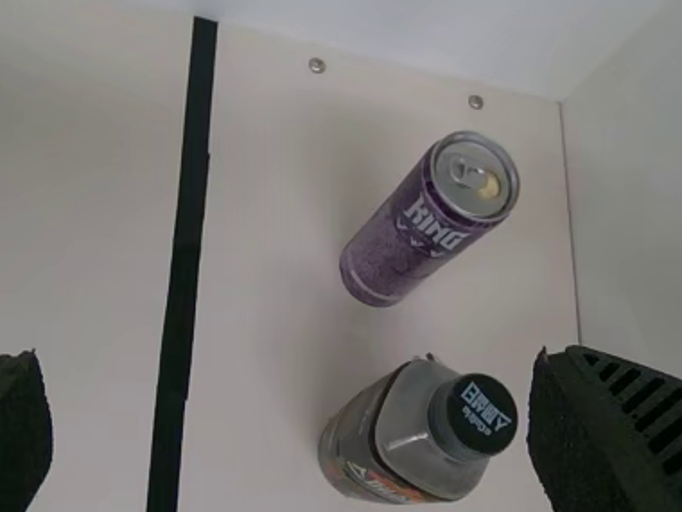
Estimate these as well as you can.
### How far back from the lens is the upright purple can seen at (411, 236)?
414 millimetres.

### Looking at this photo, would you say the spot at pixel (638, 453) is nearer to the camera than the spot at pixel (363, 415)?
Yes.

### Quick one: depth of the bottle seen at (393, 435)?
349 millimetres.

### Is the spot at pixel (559, 110) less than 400 millimetres out from the lens?
No.

### I want to know how far the spot at pixel (591, 200) is from the camera.
577 millimetres.

### Relative to the camera, is the spot at pixel (119, 482) nearer than the spot at pixel (336, 336)?
Yes.

### What's the range from the camera to the spot at pixel (643, 114)?
536 millimetres.

### distance the upright purple can seen at (411, 236) and the bottle seen at (393, 435)
121 millimetres.

